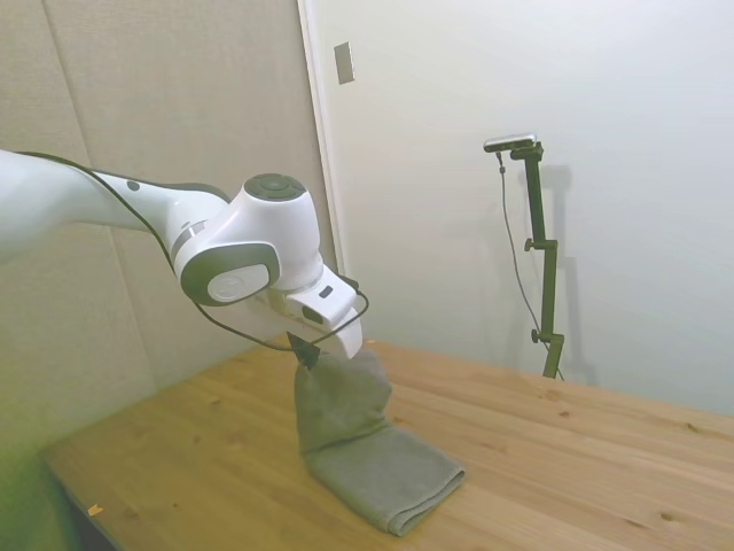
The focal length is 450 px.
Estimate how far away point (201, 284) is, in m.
0.49
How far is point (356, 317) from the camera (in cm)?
61.4
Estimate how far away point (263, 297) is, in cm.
66.8
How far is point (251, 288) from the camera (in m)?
0.52
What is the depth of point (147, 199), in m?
0.53
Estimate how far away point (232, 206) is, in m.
0.51
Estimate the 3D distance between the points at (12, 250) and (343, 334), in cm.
36.0
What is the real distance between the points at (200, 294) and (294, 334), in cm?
22.0
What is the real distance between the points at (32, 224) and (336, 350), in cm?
37.9
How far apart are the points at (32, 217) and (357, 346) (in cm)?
39.9
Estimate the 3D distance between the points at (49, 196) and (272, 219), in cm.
20.5
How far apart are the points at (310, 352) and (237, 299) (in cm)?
21.3
